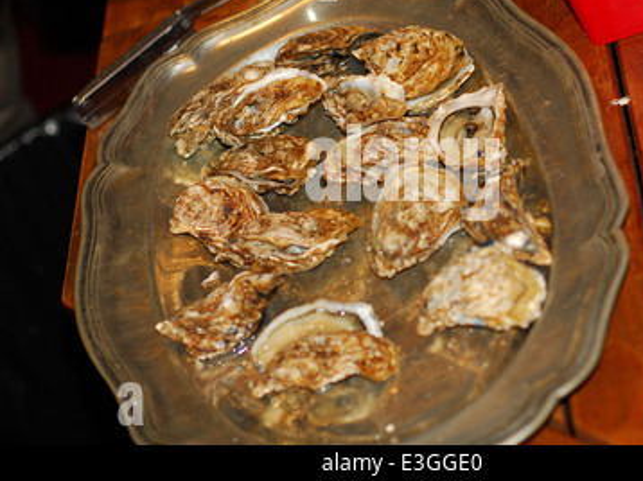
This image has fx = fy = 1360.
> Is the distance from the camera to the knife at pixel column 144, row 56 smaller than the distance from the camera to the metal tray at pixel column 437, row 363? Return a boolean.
false
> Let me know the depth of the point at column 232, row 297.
96.0 cm
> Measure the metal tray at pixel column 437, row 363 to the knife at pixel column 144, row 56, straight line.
43.3 cm
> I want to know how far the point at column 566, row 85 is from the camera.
96.2 cm
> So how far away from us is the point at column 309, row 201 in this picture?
102.3 cm
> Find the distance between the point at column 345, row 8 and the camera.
113.2 cm
